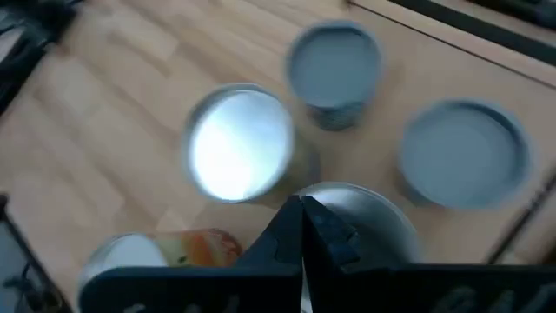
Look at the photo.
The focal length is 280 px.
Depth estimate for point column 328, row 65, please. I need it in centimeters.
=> I'd estimate 19.5 centimeters.
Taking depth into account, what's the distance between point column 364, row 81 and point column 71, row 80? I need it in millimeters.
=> Approximately 645 millimeters.
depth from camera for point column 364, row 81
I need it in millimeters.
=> Its depth is about 183 millimeters.
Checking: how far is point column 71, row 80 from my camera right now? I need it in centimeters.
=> Point column 71, row 80 sits about 58.9 centimeters away.
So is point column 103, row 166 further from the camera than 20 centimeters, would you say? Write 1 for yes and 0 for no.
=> 1
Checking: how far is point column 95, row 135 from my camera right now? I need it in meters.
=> The depth is 0.534 meters.
